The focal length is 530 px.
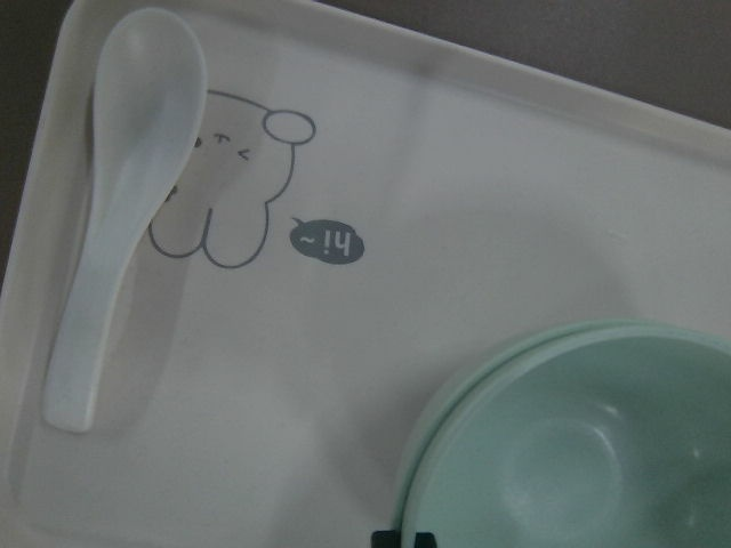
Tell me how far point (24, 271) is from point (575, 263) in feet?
0.672

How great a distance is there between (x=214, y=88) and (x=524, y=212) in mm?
127

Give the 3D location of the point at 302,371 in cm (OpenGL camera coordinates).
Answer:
(-2.5, -3.6, -20.4)

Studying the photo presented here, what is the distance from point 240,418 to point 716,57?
24.0 cm

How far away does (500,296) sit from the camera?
0.211 metres

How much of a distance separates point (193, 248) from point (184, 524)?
0.346 feet

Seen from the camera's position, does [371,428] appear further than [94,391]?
Yes

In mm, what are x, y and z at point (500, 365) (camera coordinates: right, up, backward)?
(48, -32, -189)

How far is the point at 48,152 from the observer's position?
181mm

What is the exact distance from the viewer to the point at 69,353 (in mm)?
179

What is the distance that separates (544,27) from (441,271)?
0.103 metres

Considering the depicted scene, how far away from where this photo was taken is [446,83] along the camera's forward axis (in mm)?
203

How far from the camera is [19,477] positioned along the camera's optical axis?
193 millimetres

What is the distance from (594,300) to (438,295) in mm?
65

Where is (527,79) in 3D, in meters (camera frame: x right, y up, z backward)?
(0.062, 0.076, -0.204)

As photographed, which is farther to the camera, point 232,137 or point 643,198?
point 643,198

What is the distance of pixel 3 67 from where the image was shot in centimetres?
18.6

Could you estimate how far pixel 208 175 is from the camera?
0.639 ft

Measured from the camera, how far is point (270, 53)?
19.5cm

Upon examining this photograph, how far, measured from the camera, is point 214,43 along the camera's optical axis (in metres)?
0.192
